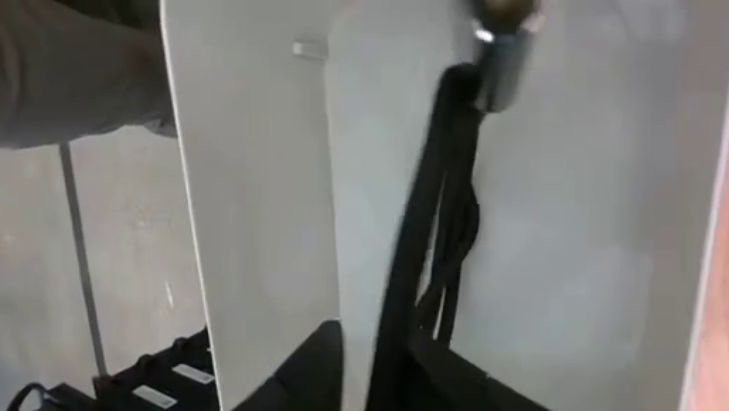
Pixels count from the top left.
Straight-line distance, gripper fingertips to the bunched stretch @ <392, 390>? Answer: 0.9 inches.
Figure out the distance from the fingertips to the tray @ <245, 170>. Answer: 3.2 inches.
